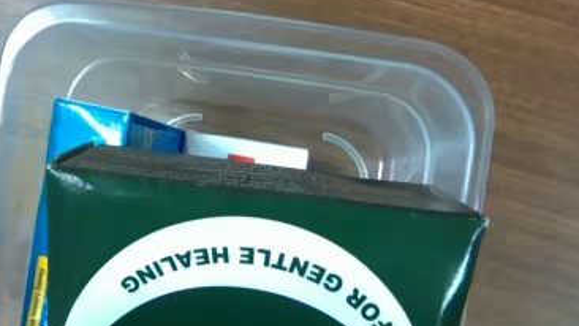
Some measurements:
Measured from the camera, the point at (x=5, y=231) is 23.4 cm away.
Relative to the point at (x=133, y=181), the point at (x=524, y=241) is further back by 15.8 cm.
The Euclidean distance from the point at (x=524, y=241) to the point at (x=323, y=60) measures 11.7 cm.
